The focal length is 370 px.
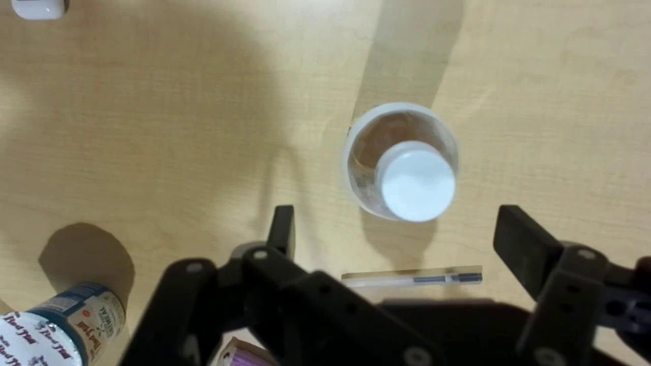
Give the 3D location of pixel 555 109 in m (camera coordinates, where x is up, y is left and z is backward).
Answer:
(0.068, -0.207, -0.341)

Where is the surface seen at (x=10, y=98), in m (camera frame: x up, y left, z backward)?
(0.085, 0.315, -0.371)

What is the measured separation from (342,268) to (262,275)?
0.29 m

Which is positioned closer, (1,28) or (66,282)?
(1,28)

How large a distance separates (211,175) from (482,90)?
0.889ft

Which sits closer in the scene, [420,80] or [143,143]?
[420,80]

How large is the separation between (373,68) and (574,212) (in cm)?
23.7

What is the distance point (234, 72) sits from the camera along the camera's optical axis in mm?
351

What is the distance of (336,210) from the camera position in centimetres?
37.3

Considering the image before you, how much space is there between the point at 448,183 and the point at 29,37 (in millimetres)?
417

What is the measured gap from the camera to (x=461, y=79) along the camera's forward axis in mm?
340

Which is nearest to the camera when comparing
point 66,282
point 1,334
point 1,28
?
point 1,334

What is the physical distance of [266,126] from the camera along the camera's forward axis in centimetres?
36.0

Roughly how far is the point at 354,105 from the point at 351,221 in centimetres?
11.4

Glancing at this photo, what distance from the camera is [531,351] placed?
72mm

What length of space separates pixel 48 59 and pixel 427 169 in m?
0.39

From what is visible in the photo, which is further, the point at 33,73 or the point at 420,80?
the point at 33,73

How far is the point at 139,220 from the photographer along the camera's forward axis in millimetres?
389

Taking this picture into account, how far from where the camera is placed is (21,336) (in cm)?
32.6

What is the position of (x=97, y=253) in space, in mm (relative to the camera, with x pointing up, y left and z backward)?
(-75, 247, -401)

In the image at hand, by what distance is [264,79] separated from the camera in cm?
35.1

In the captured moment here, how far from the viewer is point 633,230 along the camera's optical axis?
0.36 metres

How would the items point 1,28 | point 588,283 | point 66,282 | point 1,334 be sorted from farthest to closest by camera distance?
point 66,282 > point 1,28 > point 1,334 > point 588,283
